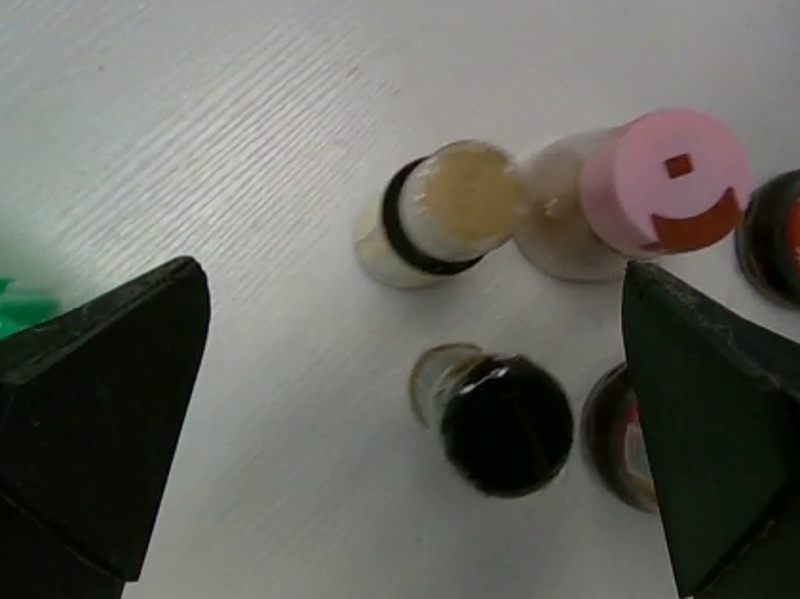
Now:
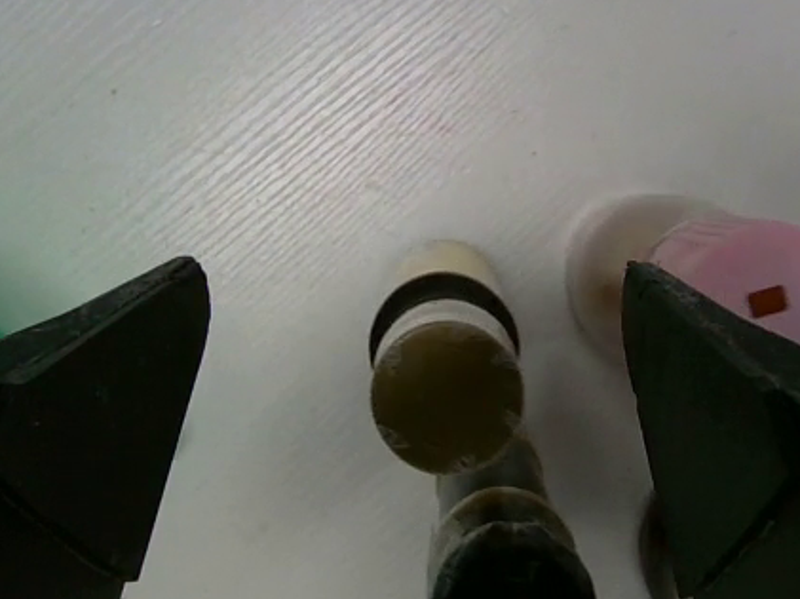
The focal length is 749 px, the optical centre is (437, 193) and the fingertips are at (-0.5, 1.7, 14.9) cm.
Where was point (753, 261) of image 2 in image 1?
[665, 138]
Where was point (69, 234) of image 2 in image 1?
[60, 196]
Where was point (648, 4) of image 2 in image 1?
out of view
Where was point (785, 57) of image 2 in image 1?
[664, 32]
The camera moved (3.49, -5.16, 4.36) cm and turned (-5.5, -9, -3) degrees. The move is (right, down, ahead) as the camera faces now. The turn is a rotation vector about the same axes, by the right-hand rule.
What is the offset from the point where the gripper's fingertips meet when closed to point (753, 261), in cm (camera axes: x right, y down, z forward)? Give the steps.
Same point in image 1: (665, 138)
Lens distortion: small
Without the rotation = (665, 138) rotated by (5.5, 9, 3) degrees = (810, 75)
Disparity in y = 75 - 261 = -186 px
Pixels from centre = 75 - 193 = -118 px
Depth = (focal length · move down - pixels from centre · move ahead) / disparity = (749 · (-5.16) - (-118) · 4.36) / (-186) = (-3864.84 - (-514.48)) / (-186) = -3350.36 / (-186) = 18.0 cm
Right of the camera = (x - centre x) · depth / focal length = (753 - 437) · 18.0 / 749 = 7.6 cm
Down from the camera = (y - centre y) · depth / focal length = (261 - 193) · 18.0 / 749 = 1.6 cm
From the fingertips = (right, down, depth) - fingertips = (7.6, 1.6, 18.0) - (-0.5, 1.7, 14.9) = (8.1, -0.1, 3.1) cm
Between the fingers? no
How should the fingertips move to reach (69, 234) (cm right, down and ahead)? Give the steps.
Same point in image 1: (60, 196)
Lens distortion: small
Without the rotation = (60, 196) rotated by (5.5, 9, 3) degrees = (198, 110)
Disparity in x = 198 - 69 = 129 px
Pixels from centre = 198 - 437 = -239 px
Depth = (focal length · move right - pixels from centre · move ahead) / disparity = (749 · 3.49 - (-239) · 4.36) / 129 = (2614.01 - (-1042.04)) / 129 = 3656.05 / 129 = 28.3 cm
Right of the camera ≈ -14.1 cm
Down from the camera ≈ 1.6 cm
From the fingertips = (right, down, depth) - fingertips = (-14.1, 1.6, 28.3) - (-0.5, 1.7, 14.9) = (-13.6, -0.1, 13.4) cm
Between the fingers? no
